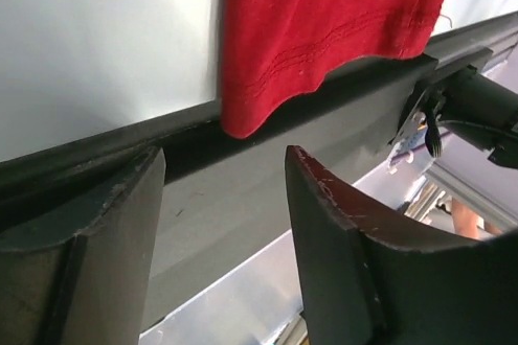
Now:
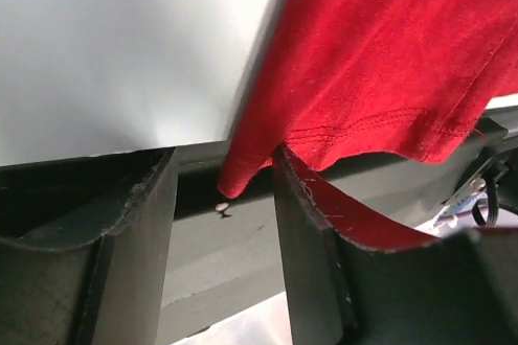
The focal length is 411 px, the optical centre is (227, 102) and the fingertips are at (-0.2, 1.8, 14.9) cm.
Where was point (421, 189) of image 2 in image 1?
[360, 136]
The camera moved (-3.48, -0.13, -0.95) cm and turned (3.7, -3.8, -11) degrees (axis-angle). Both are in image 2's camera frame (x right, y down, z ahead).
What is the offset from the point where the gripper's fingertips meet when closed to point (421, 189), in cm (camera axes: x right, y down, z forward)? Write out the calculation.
Match in image 1: (360, 136)
Lens distortion: small
Corrected for the turn = (360, 136) rotated by (-3.7, 3.8, 11) degrees = (380, 192)
Disparity in x = 380 - 421 = -41 px
Pixels from centre = 380 - 227 = 153 px
Depth = (focal length * move right - pixels from centre * move ahead) / disparity = (411 * (-3.48) - 153 * (-0.95)) / (-41) = (-1430.28 - (-145.35)) / (-41) = -1284.93 / (-41) = 31.3 cm
Right of the camera ≈ 14.9 cm
Down from the camera ≈ 6.7 cm
From the fingertips = (right, down, depth) - fingertips = (14.9, 6.7, 31.3) - (-0.2, 1.8, 14.9) = (15.1, 4.9, 16.4) cm
Is that point where the fingertips would close? no
